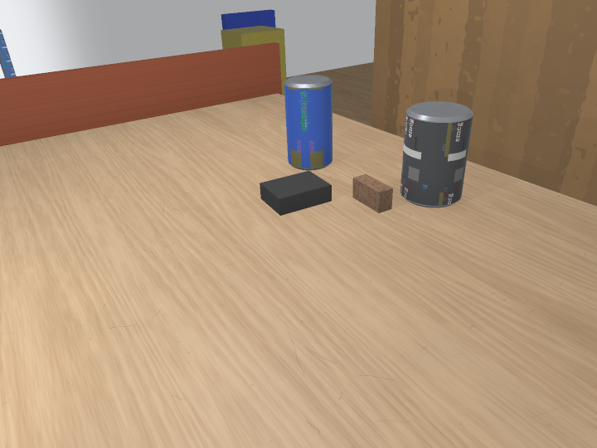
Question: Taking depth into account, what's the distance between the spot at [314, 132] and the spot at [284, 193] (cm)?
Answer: 13.2 cm

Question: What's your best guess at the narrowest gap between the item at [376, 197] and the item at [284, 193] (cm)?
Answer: 2.8 cm

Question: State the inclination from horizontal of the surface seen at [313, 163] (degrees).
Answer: 90°

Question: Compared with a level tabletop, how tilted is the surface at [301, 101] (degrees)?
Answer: 90°

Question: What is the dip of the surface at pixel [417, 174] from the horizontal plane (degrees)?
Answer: 90°

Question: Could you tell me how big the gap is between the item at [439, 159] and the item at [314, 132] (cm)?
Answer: 12.4 cm

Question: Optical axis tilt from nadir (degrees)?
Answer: 61°

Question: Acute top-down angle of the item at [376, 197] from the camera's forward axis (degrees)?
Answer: 29°

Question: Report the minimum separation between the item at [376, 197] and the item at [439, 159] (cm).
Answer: 2.6 cm

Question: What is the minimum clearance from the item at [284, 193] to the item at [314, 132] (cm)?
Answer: 5.1 cm

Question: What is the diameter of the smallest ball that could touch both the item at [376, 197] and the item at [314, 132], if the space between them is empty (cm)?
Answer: 9.9 cm

